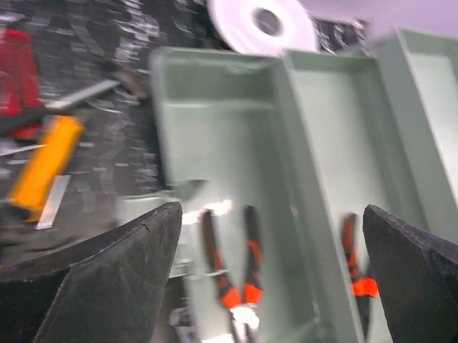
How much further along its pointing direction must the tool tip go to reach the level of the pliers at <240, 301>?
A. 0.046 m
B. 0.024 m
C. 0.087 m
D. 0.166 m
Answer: A.
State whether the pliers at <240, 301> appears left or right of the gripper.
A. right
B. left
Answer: B.
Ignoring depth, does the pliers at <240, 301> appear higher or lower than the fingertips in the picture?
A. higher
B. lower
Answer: B.
